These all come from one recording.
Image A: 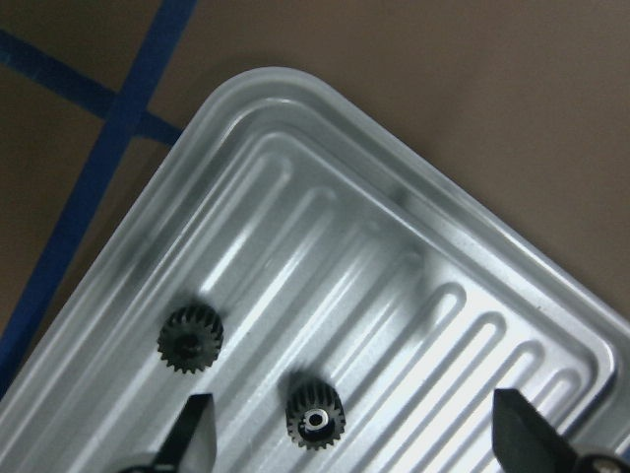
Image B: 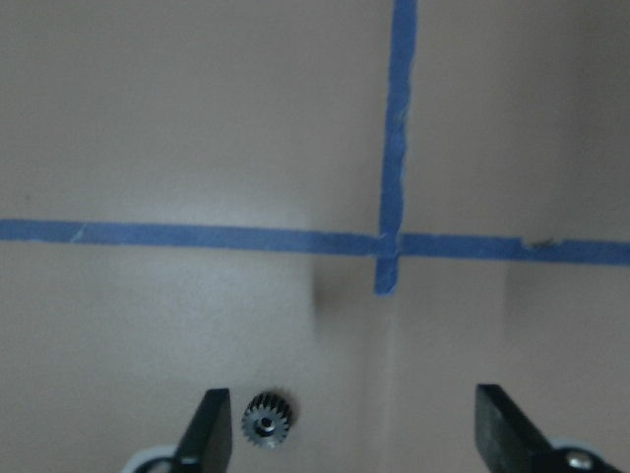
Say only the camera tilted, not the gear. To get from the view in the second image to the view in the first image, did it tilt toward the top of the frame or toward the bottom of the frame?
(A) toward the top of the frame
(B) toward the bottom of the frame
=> B
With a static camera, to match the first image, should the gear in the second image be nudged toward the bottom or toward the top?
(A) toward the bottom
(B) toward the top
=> B
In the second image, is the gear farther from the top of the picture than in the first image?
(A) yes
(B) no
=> A
